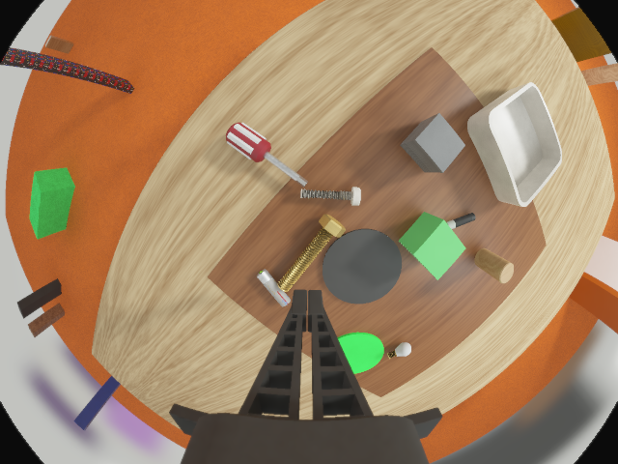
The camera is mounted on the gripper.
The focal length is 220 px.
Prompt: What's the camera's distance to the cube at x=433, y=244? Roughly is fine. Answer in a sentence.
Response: The cube at x=433, y=244 appears at a camera distance of 192 mm.

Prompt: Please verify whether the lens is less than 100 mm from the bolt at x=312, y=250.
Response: No.

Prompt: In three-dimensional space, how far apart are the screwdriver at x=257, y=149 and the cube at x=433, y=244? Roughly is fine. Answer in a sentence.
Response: Measured in 3D, the distance from the screwdriver at x=257, y=149 to the cube at x=433, y=244 is 195 mm.

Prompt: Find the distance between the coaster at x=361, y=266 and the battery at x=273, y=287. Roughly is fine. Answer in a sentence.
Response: The battery at x=273, y=287 lies at a distance from the coaster at x=361, y=266 of about 105 mm.

